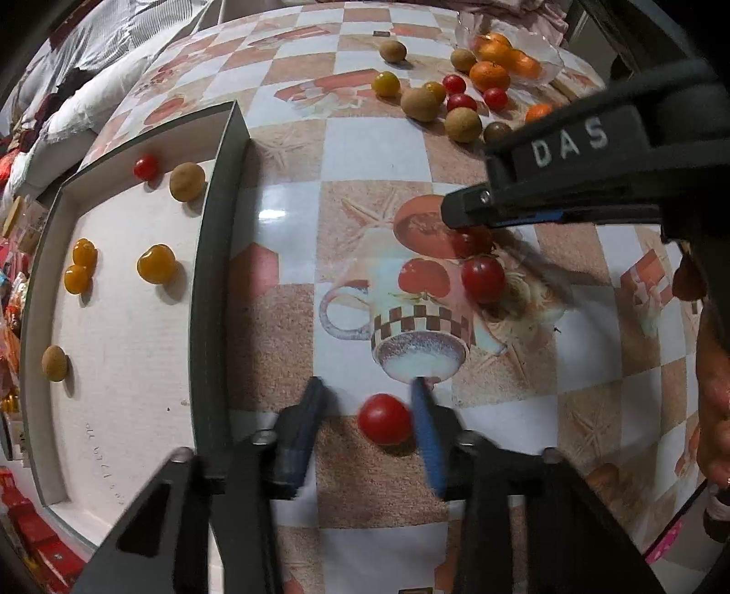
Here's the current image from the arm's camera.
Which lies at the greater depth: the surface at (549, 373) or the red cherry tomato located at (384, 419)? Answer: surface at (549, 373)
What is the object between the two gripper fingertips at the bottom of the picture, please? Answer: A small red tomato.
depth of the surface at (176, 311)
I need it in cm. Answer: 12.9
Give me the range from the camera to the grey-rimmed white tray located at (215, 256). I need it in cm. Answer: 12.1
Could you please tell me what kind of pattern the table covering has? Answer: The table covering has a checkered pattern of white and brownish squares, with printed pictures such as a mug and starfish.
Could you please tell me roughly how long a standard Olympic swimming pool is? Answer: 50 metres.
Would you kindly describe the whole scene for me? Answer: A dark two-fingered gripper is reaching over a table with a patterned covering, where small round fruits are scattered. On the left is a shallow tray with a few fruits in it, and more fruits are grouped near the far side of the table. Part of a hand is visible at the right edge.
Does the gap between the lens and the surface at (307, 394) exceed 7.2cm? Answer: Yes
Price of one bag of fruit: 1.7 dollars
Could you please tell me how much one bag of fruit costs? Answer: 1.7 dollars.
